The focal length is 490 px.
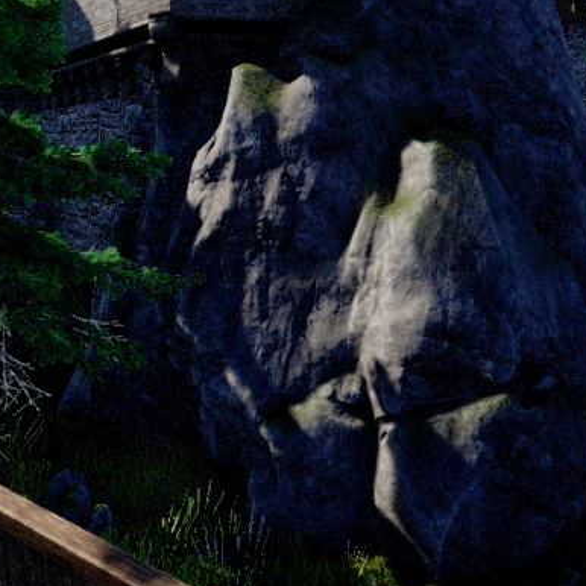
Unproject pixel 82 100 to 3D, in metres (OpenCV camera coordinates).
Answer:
(-6.08, -5.66, 14.59)

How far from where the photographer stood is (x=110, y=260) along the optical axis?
306 inches

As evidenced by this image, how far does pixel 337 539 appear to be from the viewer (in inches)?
286

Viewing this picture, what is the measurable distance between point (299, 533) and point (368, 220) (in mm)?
4880

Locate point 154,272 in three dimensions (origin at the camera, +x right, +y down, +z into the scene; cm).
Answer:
(-226, -36, 831)

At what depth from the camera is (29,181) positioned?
6.04 m

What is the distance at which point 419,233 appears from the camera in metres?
7.37

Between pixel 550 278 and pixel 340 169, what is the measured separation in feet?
13.4

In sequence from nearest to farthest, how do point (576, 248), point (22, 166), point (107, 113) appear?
point (22, 166) < point (576, 248) < point (107, 113)

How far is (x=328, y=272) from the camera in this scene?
8.03 m

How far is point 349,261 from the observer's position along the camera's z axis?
790 cm

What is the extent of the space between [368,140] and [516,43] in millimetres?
4362

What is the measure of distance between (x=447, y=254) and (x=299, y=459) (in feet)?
12.5

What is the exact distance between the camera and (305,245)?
26.7 feet

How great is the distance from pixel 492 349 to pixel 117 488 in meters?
6.66

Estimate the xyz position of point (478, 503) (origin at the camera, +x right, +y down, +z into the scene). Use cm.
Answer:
(259, 290, 668)

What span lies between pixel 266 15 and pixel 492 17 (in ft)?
15.6

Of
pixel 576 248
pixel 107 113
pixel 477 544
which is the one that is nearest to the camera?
pixel 477 544

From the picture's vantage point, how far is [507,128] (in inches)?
358

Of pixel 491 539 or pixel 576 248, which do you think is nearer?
pixel 491 539

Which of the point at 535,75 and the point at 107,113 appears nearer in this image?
the point at 535,75

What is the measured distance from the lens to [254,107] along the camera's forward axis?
8820mm

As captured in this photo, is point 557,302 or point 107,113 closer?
point 557,302
